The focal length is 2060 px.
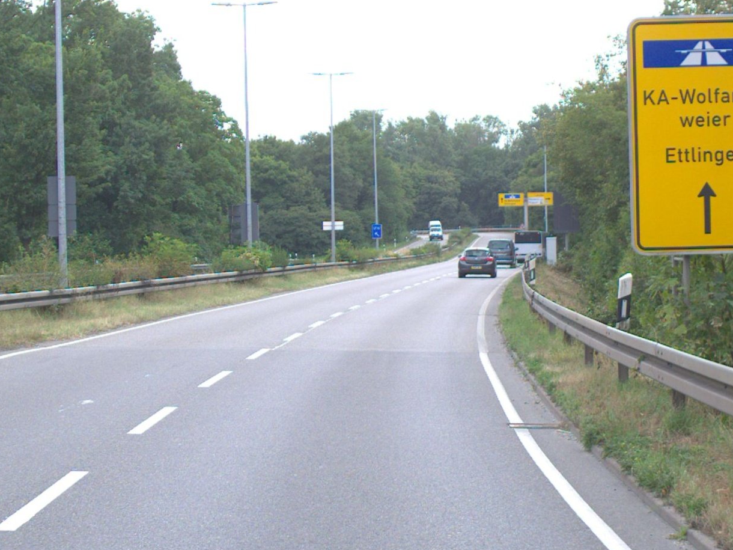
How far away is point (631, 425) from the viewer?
53.9ft

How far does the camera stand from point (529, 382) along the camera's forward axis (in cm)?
2532

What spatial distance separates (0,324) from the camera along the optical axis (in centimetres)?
3550

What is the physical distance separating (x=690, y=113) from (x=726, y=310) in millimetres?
22262

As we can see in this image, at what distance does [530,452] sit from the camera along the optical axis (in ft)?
54.7

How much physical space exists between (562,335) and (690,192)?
12.6 meters

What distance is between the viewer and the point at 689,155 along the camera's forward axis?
65.2 feet

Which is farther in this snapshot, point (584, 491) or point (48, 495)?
point (584, 491)

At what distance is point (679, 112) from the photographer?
65.2ft

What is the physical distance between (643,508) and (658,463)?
96cm

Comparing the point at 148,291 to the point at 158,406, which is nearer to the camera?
the point at 158,406

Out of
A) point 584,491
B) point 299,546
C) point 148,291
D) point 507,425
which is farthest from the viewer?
point 148,291

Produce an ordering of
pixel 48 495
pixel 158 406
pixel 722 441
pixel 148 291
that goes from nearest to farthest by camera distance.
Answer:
pixel 48 495 < pixel 722 441 < pixel 158 406 < pixel 148 291

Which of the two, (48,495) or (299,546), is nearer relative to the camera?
(299,546)

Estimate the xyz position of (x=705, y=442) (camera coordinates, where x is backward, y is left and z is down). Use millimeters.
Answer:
(-15452, -2530, 1238)

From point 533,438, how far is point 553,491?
395 cm

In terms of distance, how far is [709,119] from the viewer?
1987cm

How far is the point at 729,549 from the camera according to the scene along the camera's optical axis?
10705 mm

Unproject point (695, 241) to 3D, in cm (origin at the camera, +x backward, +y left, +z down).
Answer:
(-1987, -316, -32)

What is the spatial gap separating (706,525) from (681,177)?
29.0ft

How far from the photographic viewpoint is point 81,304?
42557mm

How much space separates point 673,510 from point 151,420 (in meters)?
7.36

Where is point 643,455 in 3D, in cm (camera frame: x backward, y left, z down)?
(-1442, -193, 125)
